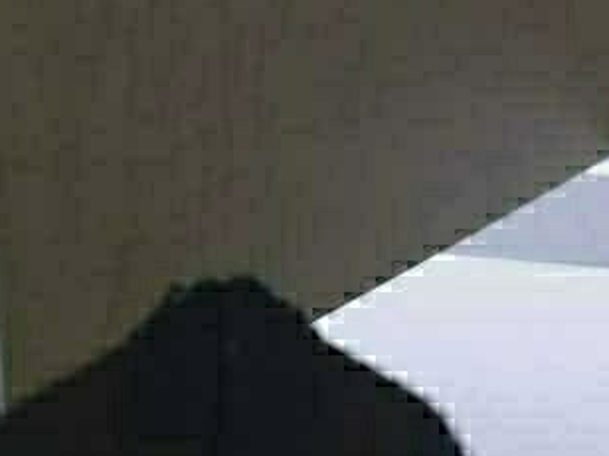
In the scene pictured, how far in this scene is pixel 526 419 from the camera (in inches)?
35.92

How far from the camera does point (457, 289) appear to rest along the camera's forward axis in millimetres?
1019

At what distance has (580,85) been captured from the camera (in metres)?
0.550

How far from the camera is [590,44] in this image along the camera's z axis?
538 mm

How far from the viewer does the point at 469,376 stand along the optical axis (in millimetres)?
943

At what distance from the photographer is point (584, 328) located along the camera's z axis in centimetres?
99.6

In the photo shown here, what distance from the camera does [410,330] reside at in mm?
976

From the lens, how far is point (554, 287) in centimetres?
103.1
